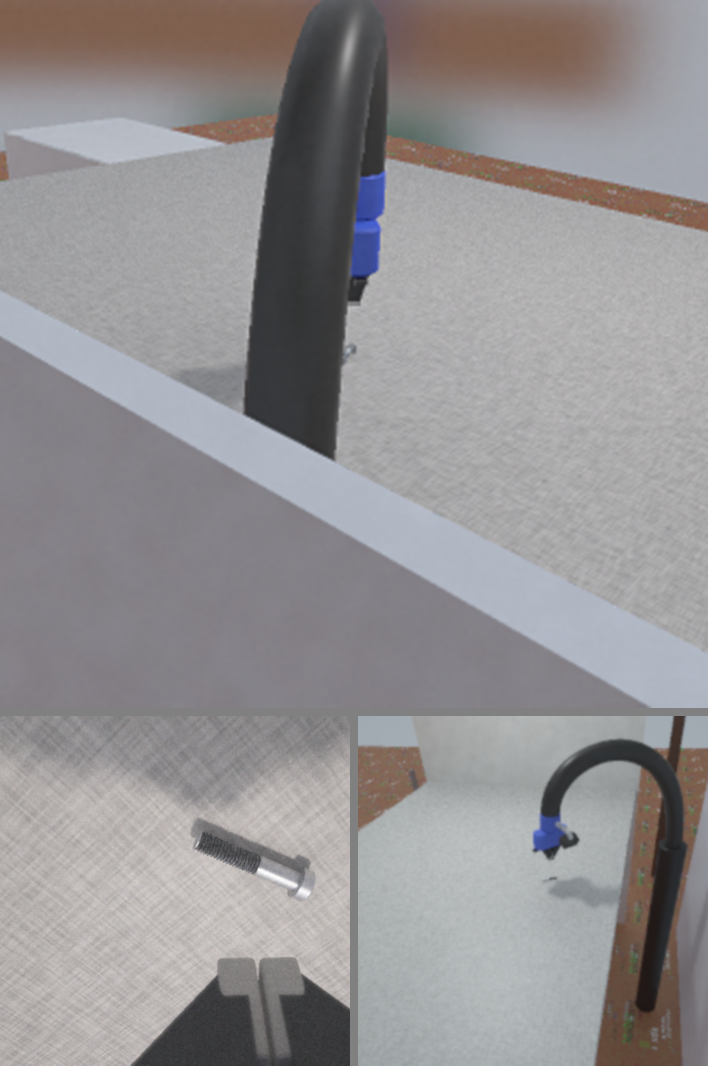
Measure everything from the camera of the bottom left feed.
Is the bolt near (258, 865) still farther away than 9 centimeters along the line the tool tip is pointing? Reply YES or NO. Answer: NO
